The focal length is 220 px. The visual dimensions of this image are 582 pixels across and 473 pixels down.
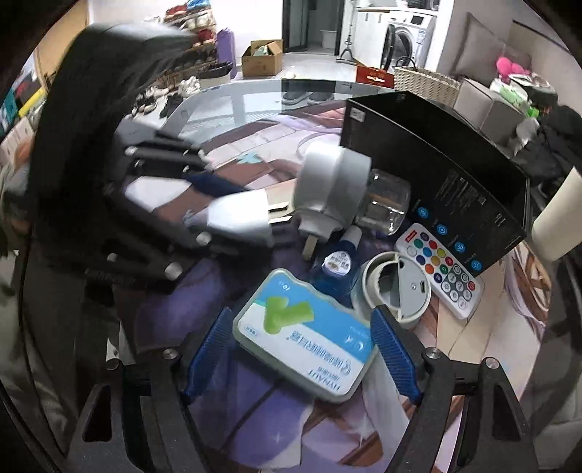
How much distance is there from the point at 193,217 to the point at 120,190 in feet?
0.292

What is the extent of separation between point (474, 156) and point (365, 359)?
234mm

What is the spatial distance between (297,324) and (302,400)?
4.9 centimetres

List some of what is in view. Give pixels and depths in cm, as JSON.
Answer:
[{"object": "round white-grey disc", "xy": [400, 291], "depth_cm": 12.9}, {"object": "colourful-button remote", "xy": [442, 267], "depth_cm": 15.0}, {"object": "blue-and-white flat box", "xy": [304, 333], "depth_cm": 11.5}, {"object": "small blue bottle", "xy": [337, 267], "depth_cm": 13.6}]

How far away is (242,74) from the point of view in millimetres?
1608

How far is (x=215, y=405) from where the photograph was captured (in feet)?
0.347

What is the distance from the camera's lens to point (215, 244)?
0.121 meters

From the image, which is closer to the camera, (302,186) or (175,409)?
(175,409)

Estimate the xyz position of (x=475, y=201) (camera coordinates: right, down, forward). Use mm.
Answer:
(119, -35, 116)

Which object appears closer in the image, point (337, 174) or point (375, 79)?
point (337, 174)

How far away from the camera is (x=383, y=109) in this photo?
188mm

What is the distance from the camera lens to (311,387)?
0.339ft

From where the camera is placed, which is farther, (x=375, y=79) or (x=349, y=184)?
(x=375, y=79)

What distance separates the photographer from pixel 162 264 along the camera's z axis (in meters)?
0.085

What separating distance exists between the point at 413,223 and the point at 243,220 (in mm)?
140

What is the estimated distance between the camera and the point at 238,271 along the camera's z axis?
0.152 meters

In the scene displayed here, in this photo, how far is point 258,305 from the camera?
4.86 inches

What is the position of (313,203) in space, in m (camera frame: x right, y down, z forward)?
(0.008, -0.030, 0.136)
